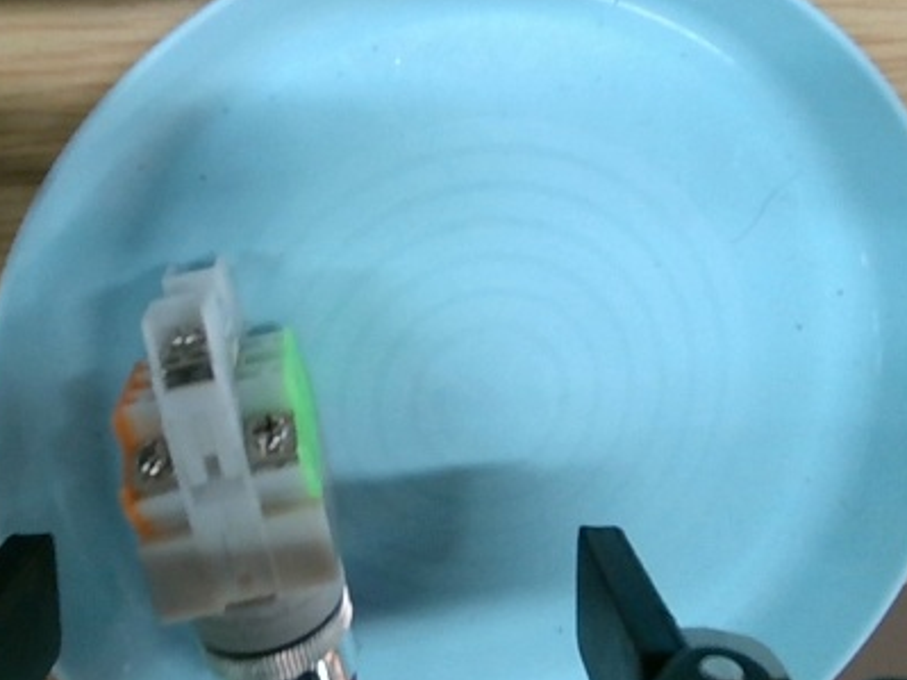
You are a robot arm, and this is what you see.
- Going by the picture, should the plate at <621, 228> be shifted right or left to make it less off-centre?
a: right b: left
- b
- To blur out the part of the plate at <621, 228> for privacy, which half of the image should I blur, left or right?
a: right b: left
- a
